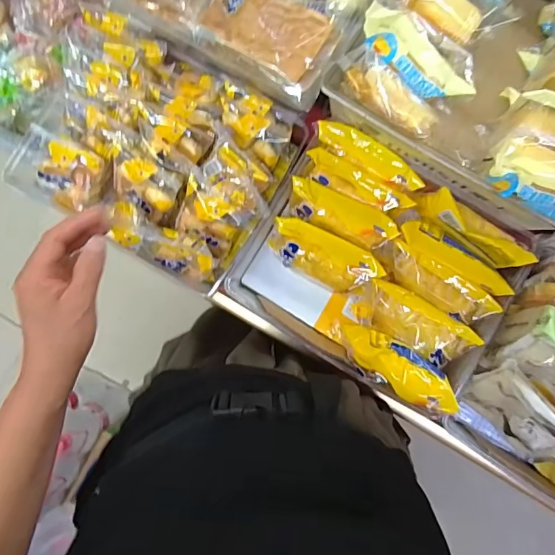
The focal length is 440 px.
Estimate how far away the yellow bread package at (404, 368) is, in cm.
51.3
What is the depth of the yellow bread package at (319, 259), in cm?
54.5
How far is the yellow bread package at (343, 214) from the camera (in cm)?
52.7
